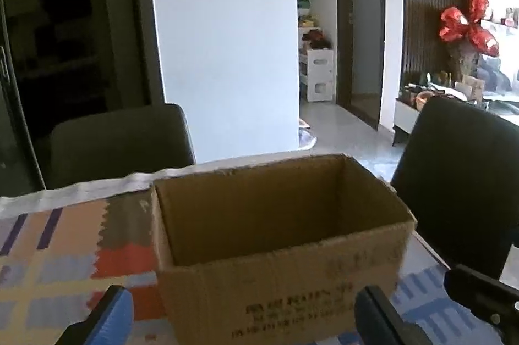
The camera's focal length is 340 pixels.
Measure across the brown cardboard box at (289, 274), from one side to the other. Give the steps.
True size ~ 20.3 cm
Edges: (272, 163), (300, 343)
Size in the image = sqrt((300 - 272)**2 + (343 - 163)**2) = 182 px
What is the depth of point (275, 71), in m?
1.416
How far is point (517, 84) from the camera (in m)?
2.554
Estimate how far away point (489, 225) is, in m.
0.627
